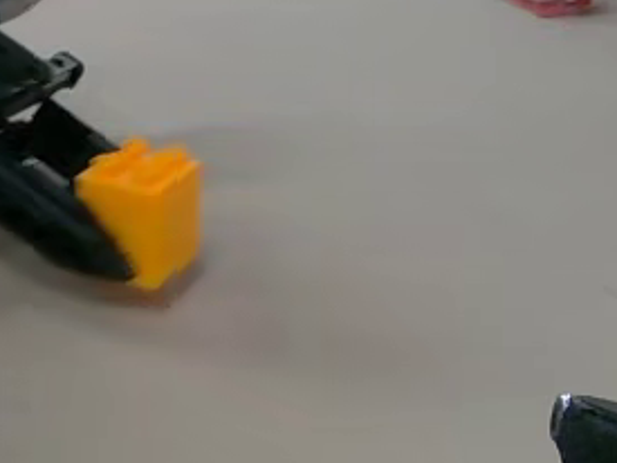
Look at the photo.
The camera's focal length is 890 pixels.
[request] What is the distance between the camera and pixel (263, 414) in mm?
[reply] 281 millimetres or so.
[request] Find out if pixel (198, 286) is farther than 200 millimetres from the camera
Return a boolean.
[reply] true
[request] In the actual world, pixel (10, 158) is how far from pixel (301, 329) in mm?
[reply] I get 120 millimetres.
[request] What's the length of the vector from pixel (198, 286) to pixel (182, 156) in mm?
[reply] roughly 49 millimetres
